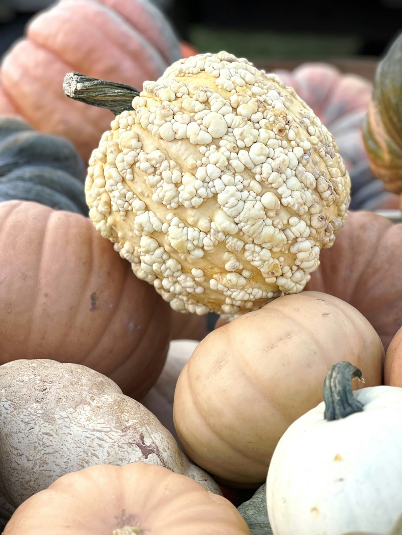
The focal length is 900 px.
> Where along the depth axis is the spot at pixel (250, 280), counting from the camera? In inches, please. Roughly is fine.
32 in
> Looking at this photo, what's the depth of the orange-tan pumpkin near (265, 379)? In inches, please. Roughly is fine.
29 in
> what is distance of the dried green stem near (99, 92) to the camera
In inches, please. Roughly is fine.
33 in
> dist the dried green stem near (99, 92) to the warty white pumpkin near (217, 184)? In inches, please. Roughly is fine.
6 in
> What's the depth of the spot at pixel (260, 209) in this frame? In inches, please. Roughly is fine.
31 in
